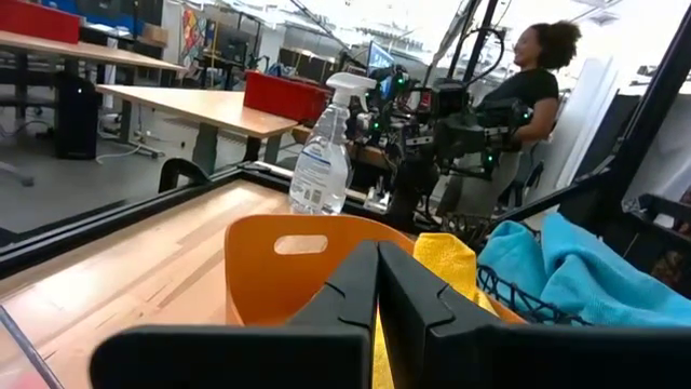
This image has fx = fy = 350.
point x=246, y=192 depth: 72.3 centimeters
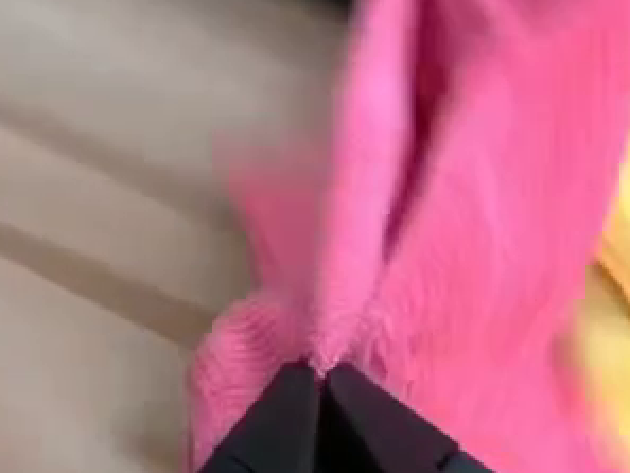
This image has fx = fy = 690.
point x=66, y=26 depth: 27.0 centimeters
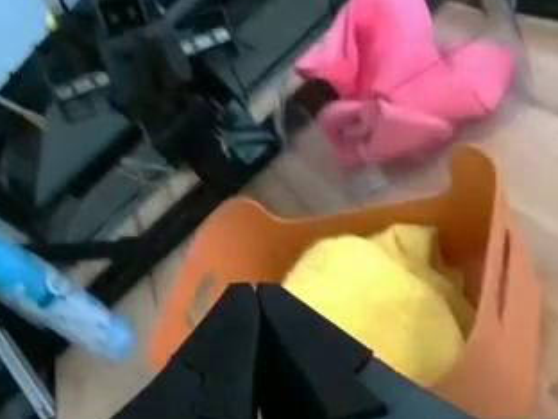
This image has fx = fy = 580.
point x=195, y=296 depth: 53.2 centimeters
